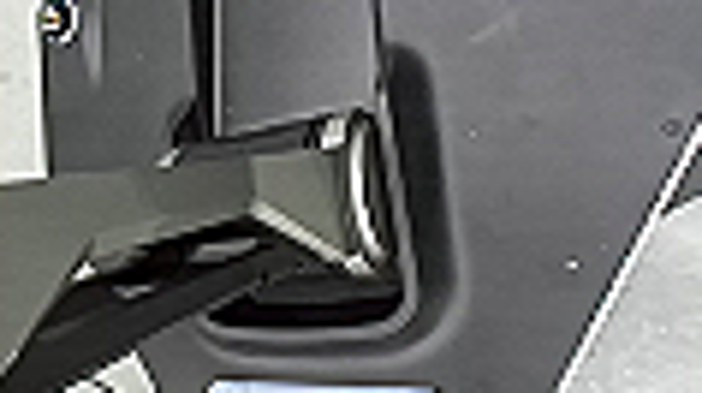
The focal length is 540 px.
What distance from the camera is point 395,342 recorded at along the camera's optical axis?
16.73 inches

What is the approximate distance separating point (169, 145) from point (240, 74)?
103 mm

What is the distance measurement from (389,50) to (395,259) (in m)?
0.165

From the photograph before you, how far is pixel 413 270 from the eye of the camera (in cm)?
39.4

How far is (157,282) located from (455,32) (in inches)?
11.05

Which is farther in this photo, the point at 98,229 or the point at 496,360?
the point at 496,360

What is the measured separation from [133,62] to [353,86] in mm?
248

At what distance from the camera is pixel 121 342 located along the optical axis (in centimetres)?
24.1

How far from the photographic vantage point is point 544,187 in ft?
1.277

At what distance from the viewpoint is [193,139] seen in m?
0.523

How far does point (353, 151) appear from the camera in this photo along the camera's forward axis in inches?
14.44

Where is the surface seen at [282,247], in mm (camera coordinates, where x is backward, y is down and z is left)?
(-333, 31, 43)

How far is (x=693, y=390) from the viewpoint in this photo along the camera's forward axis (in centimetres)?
65.2

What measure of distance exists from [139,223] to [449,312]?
0.842 feet

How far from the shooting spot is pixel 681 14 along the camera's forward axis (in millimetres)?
363

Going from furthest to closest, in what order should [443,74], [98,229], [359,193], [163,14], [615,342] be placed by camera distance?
[615,342]
[163,14]
[443,74]
[359,193]
[98,229]

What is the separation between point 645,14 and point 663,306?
410 millimetres

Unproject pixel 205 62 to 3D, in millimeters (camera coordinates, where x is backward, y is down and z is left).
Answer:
(-535, -137, 149)

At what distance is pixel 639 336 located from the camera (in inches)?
26.19

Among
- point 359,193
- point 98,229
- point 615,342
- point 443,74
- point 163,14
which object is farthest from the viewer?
point 615,342

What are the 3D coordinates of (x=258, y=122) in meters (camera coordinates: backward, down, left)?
(-0.528, -0.074, 0.092)

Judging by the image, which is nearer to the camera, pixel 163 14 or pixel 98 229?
pixel 98 229

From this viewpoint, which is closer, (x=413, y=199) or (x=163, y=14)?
(x=413, y=199)
